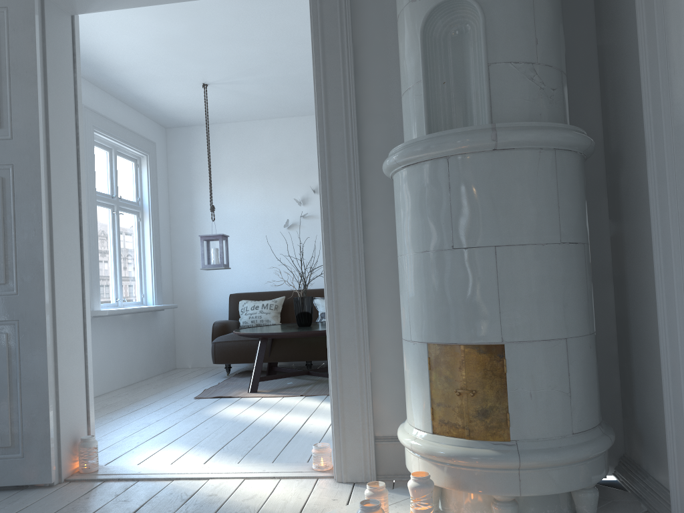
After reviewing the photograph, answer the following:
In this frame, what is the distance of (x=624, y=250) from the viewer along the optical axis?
2328mm

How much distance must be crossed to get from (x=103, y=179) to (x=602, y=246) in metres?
4.68

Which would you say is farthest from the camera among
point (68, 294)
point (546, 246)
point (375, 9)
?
point (68, 294)

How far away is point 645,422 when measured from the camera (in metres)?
2.21

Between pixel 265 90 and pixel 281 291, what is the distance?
2.12 m

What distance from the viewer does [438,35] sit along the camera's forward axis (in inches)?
85.1

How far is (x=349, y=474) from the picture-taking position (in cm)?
255

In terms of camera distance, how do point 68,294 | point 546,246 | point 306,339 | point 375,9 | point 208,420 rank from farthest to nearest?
point 306,339, point 208,420, point 68,294, point 375,9, point 546,246

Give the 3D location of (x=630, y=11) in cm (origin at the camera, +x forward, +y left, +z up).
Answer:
(212, -103, 91)

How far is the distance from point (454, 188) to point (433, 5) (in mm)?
665

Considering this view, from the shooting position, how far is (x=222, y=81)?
553 centimetres

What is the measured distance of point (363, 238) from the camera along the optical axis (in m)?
2.60

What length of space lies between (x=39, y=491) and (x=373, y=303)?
1714mm

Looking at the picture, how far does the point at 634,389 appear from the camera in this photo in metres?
2.30

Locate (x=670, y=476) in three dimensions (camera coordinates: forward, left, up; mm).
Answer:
(1844, -1022, -651)

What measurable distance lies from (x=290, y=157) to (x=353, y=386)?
4.59m

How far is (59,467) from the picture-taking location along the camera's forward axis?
109 inches

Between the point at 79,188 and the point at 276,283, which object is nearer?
the point at 79,188

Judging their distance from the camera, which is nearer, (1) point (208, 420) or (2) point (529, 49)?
(2) point (529, 49)

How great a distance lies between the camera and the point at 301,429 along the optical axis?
11.7 feet

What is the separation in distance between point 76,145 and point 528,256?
7.79 feet

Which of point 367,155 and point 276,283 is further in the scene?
point 276,283

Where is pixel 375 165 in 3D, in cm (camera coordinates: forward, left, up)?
(262, -15, 45)
